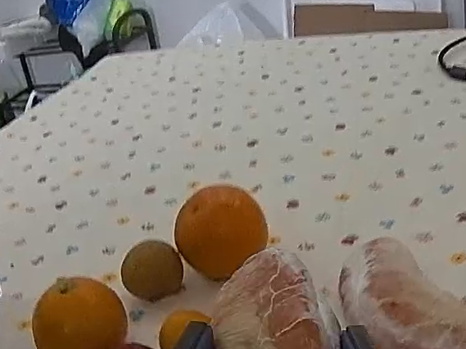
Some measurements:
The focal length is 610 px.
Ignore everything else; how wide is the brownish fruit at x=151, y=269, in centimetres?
About 2.8 cm across.
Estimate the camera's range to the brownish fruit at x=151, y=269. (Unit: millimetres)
Somewhere near 255 mm.
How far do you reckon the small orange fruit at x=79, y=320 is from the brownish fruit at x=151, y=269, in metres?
It comes to 0.047 m.
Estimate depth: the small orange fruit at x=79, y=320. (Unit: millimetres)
Depth: 215 mm.
